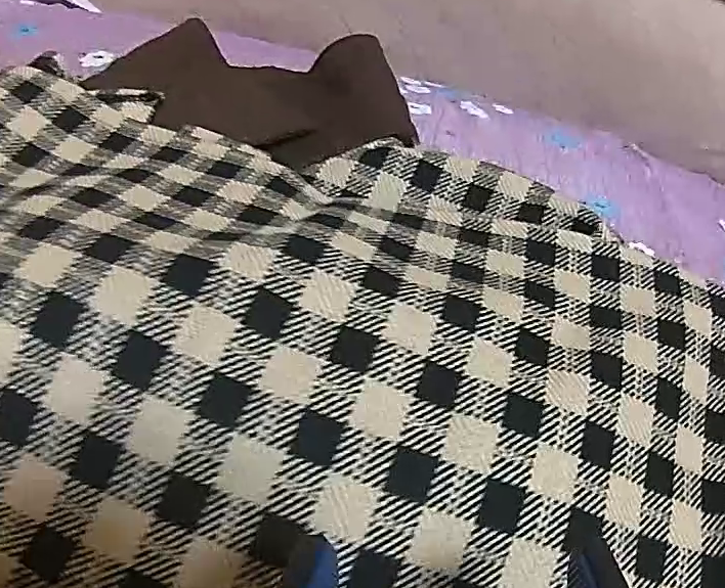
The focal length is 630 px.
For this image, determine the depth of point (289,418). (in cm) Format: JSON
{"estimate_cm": 16.1}
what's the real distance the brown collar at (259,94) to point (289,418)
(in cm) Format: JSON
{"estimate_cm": 22.8}
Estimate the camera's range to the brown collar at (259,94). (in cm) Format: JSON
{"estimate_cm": 33.5}
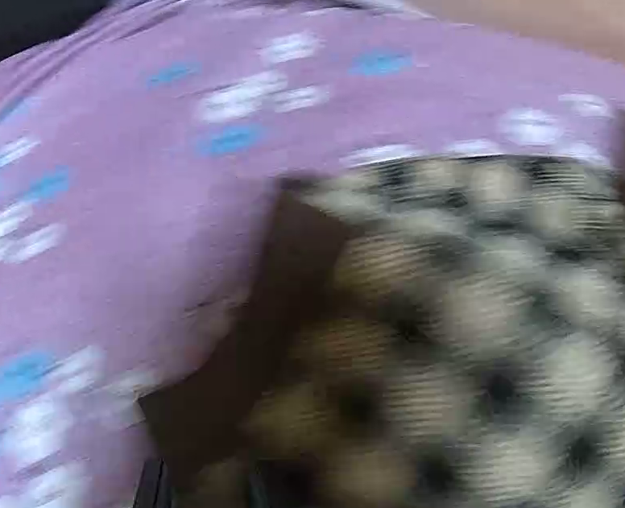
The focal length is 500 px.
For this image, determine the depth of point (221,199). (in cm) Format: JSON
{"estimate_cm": 22.6}
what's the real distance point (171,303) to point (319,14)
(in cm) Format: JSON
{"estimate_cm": 25.2}
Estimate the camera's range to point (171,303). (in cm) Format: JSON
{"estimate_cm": 19.4}
